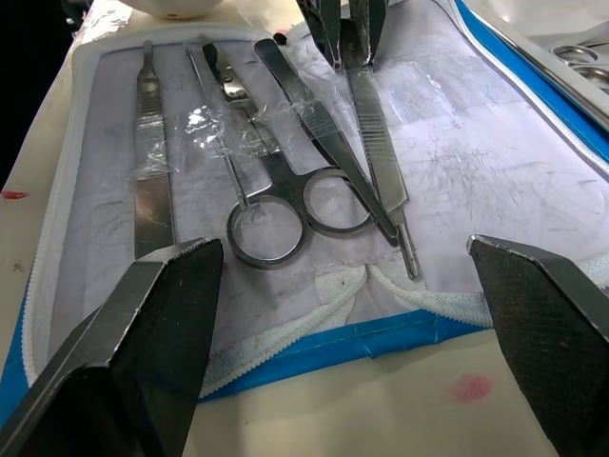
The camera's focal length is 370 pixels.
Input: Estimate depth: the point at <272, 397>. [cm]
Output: 8.1 cm from the camera.
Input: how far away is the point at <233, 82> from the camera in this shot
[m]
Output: Approximately 0.159 m.
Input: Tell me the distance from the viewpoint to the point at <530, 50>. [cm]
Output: Approximately 16.0 cm.
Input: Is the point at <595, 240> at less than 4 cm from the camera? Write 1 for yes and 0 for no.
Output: 0
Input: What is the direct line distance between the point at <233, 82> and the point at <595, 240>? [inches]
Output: roughly 5.5 in
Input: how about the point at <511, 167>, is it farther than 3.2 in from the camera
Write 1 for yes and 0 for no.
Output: 1
